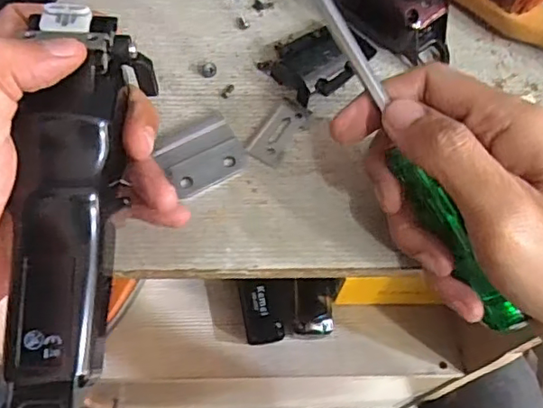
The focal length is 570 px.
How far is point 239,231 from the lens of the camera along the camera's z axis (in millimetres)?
273

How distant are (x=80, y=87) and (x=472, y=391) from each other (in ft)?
1.864

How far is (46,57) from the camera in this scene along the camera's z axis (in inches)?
8.25

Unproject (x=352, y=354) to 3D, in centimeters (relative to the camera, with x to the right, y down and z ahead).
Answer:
(7.2, 13.4, 51.0)

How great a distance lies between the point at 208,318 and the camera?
0.520 m

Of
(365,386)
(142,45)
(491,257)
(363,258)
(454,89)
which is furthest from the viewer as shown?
(365,386)

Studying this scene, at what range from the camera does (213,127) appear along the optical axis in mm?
296

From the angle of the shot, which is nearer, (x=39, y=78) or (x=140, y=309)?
(x=39, y=78)

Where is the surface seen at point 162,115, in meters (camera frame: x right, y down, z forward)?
(-0.057, -0.046, 0.300)

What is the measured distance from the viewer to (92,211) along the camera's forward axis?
0.224m

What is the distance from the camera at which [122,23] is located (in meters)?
0.326

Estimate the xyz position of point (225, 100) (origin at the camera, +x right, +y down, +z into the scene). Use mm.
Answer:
(-25, -56, 308)

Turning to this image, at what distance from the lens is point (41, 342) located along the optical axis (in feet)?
0.690

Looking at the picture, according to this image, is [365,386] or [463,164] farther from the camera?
[365,386]

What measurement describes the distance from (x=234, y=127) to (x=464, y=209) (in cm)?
13.2

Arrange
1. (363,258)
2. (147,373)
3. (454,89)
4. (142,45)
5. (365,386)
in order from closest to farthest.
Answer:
(454,89) → (363,258) → (142,45) → (147,373) → (365,386)

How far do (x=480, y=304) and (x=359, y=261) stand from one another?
57 mm

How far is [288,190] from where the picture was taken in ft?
0.936

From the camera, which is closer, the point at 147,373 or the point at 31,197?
the point at 31,197

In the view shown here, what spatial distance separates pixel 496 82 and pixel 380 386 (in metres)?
0.499

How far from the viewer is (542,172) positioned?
0.205 meters

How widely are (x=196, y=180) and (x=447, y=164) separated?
0.126m

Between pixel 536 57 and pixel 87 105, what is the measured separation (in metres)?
0.252
